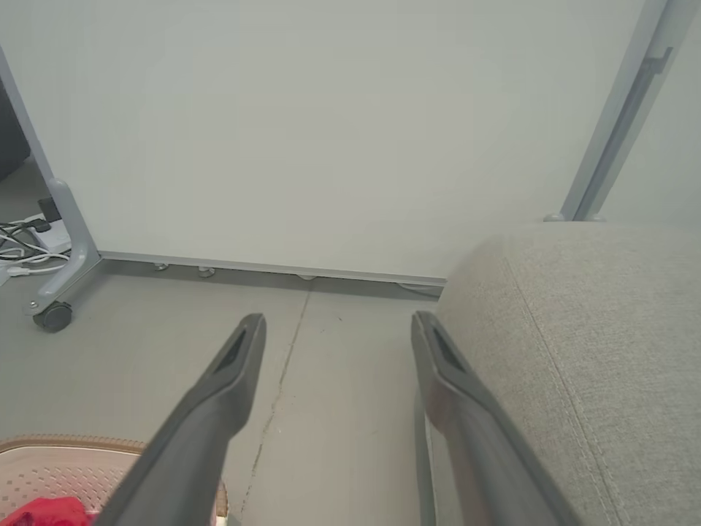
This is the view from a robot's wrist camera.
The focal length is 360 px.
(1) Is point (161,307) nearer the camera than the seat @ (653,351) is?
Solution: no
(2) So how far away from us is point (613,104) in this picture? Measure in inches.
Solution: around 22.4 in
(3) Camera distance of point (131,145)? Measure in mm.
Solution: around 638 mm
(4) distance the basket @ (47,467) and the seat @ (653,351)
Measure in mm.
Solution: around 573 mm
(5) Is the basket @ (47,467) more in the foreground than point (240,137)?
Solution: yes
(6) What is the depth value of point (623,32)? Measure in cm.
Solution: around 51.8 cm
